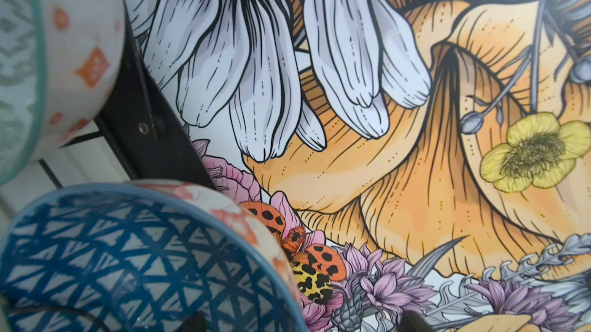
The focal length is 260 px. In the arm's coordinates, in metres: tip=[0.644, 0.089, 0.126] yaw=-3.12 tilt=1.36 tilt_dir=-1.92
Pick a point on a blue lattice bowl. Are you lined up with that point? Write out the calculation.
Blue lattice bowl: at (117, 250)
Spot straight below the gripper: (290, 327)
Error right in the picture ≈ -0.034 m
Error up in the picture ≈ 0.033 m
Picture right, in the arm's axes = (cos(yaw), sin(yaw)) = (cos(-3.12), sin(-3.12)) = (-1.000, -0.022)
Picture up, in the arm's axes = (-sin(yaw), cos(yaw)) = (0.022, -1.000)
Move = error right × picture right + error up × picture up = -0.034 × (-1.000, -0.022) + 0.033 × (0.022, -1.000) = (0.035, -0.032) m
Target = tip + move = (0.644, 0.089) + (0.035, -0.032) = (0.679, 0.057) m
Distance to move = √(0.035² + (-0.032)²) = 0.047 m
Lined up (within 0.02 m)? 0.047 ≥ 0.02, so no
